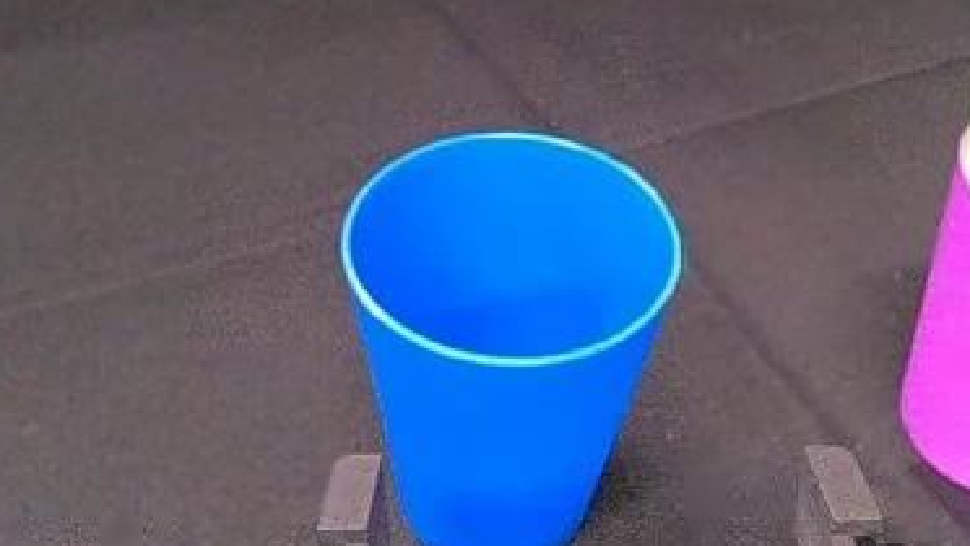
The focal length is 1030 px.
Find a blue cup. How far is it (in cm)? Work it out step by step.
Pixel: (508, 258)
Endpoints: (484, 135), (577, 530)
Size in the image = sqrt((577 - 484)**2 + (530 - 135)**2) = 406 px
Real size ~ 8.9 cm
Depth = focal length * real size / size in the image = 1030 * 8.9 / 406 = 22.6 cm
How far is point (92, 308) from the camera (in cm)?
28.1
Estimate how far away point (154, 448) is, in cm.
24.7
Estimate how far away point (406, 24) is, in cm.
40.9
